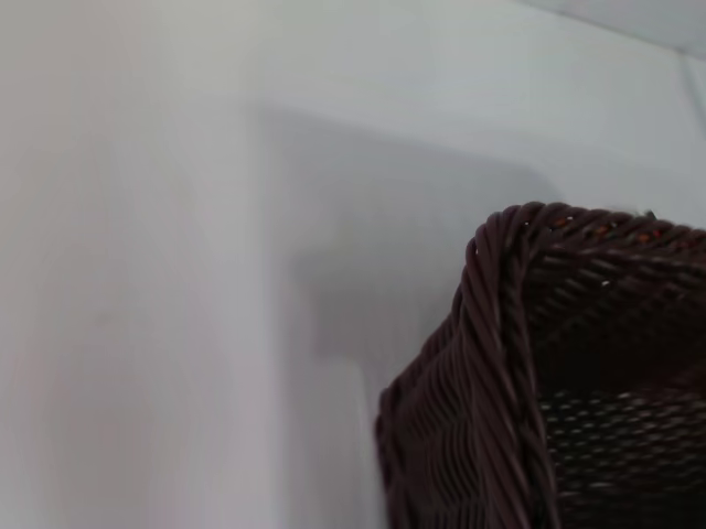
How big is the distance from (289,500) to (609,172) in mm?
340

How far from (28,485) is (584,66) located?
0.466m

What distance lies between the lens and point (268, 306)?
0.295 meters

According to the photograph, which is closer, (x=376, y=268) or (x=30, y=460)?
(x=30, y=460)

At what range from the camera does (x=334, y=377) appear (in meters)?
0.302

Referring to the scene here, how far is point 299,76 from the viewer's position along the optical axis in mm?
354

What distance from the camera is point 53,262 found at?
25.3 cm

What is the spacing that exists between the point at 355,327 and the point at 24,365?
0.142 meters

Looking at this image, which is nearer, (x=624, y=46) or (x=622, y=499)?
(x=622, y=499)

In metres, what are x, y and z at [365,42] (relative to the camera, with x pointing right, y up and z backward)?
(0.012, 0.131, -0.392)

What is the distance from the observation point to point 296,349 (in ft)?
0.970

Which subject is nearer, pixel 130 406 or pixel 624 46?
pixel 130 406

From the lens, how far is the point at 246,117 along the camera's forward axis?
0.325 metres

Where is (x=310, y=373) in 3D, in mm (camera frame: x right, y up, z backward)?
(-15, -47, -295)

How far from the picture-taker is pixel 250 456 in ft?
0.878

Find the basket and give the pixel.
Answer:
(519, 363)

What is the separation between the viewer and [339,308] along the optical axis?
1.035 ft

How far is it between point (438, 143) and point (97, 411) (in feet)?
0.796
